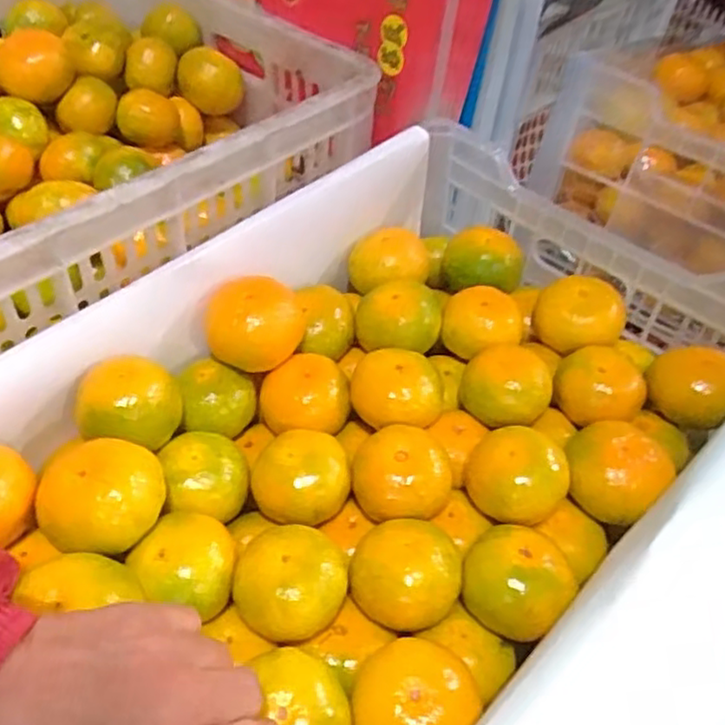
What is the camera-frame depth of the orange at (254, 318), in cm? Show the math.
Opposite edges: (203, 324), (305, 324)
Actual size across the view ≈ 7.2 cm
Size in the image = 305 − 203 = 102 px
Focal length ≈ 690 px
Depth = focal length × actual size / size in the image = 690 × 7.2 / 102 = 48.7 cm
